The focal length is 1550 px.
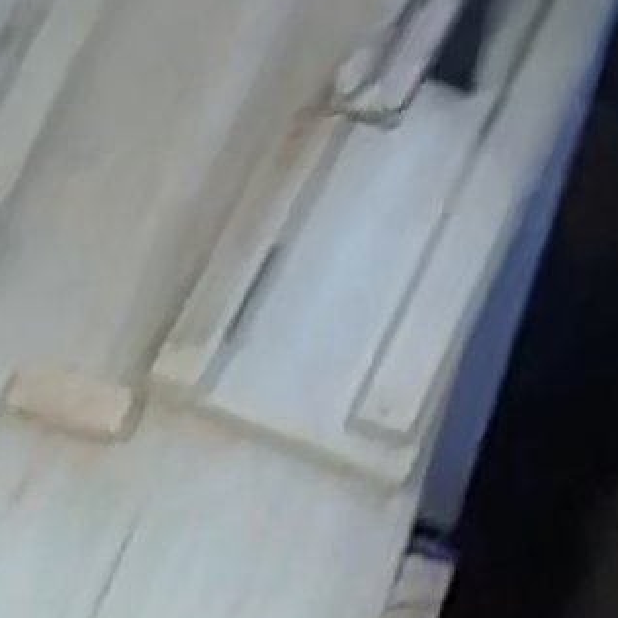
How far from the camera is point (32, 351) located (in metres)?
0.436

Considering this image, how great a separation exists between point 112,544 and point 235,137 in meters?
0.136

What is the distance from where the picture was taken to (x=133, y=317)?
43.9 centimetres

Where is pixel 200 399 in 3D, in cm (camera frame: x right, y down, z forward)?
(-3.0, 2.5, 42.7)

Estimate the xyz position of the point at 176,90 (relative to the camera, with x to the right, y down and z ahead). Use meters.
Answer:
(-0.042, -0.070, 0.493)

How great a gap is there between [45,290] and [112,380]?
0.036 m

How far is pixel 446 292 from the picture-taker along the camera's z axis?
0.453 m

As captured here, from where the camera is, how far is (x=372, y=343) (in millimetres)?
441

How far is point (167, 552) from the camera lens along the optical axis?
41.6 cm

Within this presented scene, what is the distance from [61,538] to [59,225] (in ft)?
0.320

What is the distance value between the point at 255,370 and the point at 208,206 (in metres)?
0.060

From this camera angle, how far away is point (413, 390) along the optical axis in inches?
17.02

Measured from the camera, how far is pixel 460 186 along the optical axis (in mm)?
474

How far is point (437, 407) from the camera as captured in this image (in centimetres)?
43.3

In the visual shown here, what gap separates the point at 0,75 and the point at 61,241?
0.239ft

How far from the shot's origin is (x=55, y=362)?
433mm

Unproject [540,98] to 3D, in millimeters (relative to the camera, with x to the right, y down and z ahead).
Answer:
(72, -66, 497)
